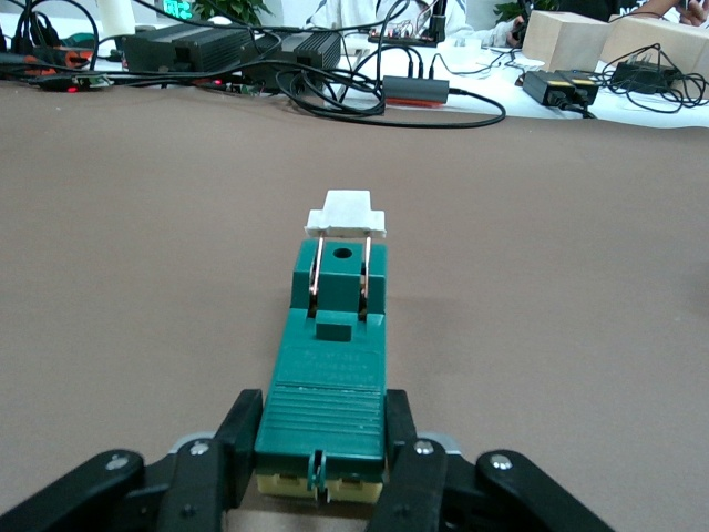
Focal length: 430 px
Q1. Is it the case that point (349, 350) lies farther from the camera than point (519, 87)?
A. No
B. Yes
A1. A.

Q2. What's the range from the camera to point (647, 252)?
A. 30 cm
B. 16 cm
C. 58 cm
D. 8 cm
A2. A.

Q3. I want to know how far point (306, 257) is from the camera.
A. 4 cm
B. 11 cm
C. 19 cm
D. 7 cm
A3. C.

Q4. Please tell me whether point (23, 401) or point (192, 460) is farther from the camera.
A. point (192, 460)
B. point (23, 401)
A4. B.

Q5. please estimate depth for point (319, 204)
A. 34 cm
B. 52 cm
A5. A.

